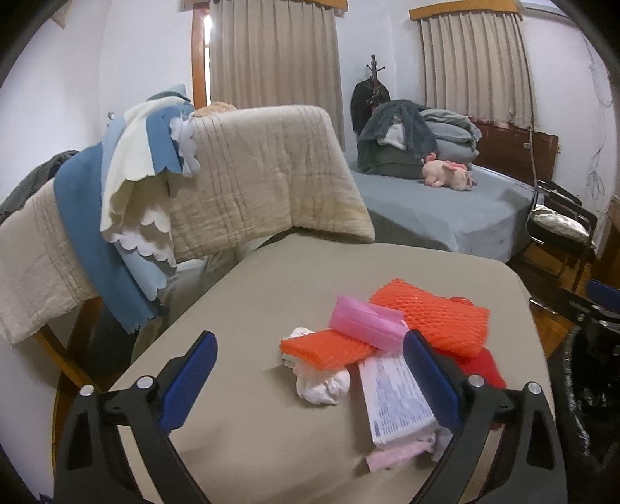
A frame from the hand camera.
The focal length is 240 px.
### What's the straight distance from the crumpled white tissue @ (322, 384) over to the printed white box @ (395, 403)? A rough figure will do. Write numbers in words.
Seven centimetres

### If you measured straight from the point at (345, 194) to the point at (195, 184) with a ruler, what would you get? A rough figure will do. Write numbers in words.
Twenty-nine centimetres

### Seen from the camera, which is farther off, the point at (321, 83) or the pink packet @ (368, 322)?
The point at (321, 83)

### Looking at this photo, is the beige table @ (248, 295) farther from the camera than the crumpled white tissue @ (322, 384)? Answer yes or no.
Yes

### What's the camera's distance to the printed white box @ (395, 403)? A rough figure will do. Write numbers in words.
Sixteen centimetres

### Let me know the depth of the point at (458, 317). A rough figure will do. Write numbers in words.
Twenty-one centimetres

